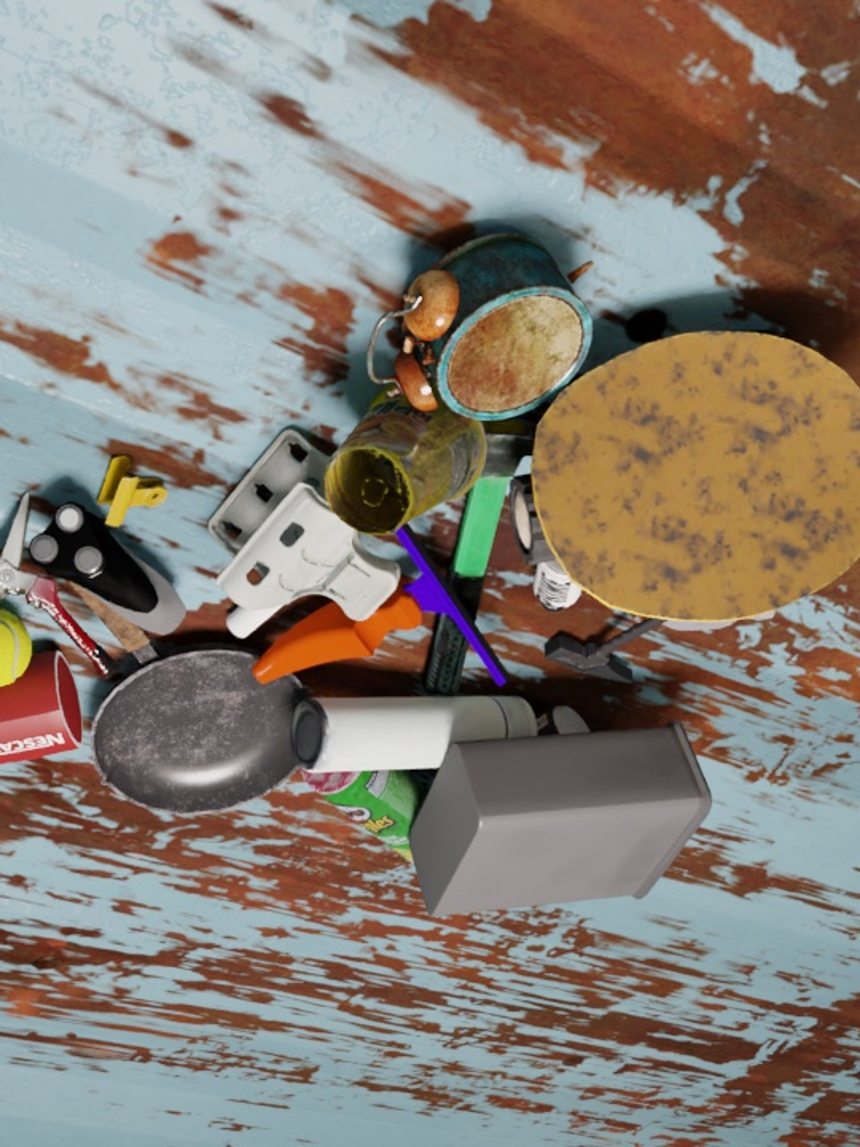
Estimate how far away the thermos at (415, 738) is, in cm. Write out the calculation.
Edge pixels: (292, 736), (537, 728)
Physical size across the view ≈ 22.2 cm
Size in pixels = √((537 − 292)² + (736 − 728)²) = 245 px
Focal length ≈ 1460 px
Distance from the camera = focal length × physical size / size in pixels = 1460 × 22.2 / 245 = 132.3 cm
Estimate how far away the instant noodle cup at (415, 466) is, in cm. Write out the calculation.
Edge pixels: (326, 469), (483, 469)
Physical size across the view ≈ 11.3 cm
Size in pixels = 483 − 326 = 157 px
Distance from the camera = focal length × physical size / size in pixels = 1460 × 11.3 / 157 = 105.1 cm
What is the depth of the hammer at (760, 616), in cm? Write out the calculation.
Edge pixels: (721, 333), (721, 628)
Physical size across the view ≈ 24.3 cm
Size in pixels = 628 − 333 = 295 px
Distance from the camera = focal length × physical size / size in pixels = 1460 × 24.3 / 295 = 120.3 cm
